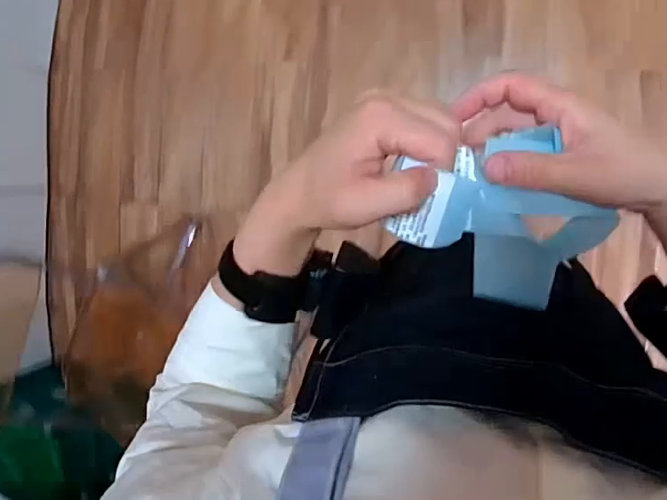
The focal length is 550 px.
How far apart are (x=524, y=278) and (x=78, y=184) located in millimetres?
1581

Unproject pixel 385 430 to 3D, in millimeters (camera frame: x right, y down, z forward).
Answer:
(21, 82, 236)

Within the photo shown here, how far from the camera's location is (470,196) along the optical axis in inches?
11.04

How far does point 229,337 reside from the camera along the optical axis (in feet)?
1.170

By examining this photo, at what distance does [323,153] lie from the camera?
29.1 cm

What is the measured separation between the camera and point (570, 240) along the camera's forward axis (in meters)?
0.307

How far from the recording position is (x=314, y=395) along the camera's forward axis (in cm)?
27.1

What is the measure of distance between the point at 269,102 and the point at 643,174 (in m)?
1.230

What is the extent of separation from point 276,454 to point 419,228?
0.141m

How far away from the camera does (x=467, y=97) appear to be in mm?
301

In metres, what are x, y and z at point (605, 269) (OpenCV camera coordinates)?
(0.632, 0.062, 1.175)

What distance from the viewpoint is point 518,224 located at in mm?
300

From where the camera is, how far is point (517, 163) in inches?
10.72

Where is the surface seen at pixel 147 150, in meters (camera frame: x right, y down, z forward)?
(-0.546, -0.270, 1.511)

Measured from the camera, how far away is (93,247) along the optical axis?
159.8 centimetres
